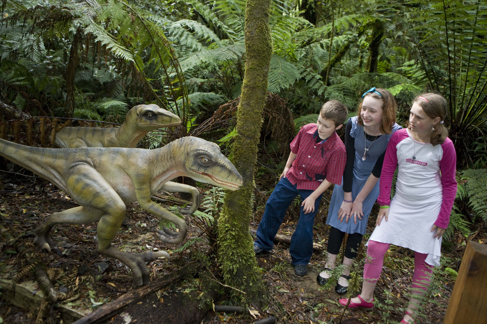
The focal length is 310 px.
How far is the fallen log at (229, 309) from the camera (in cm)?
246.3
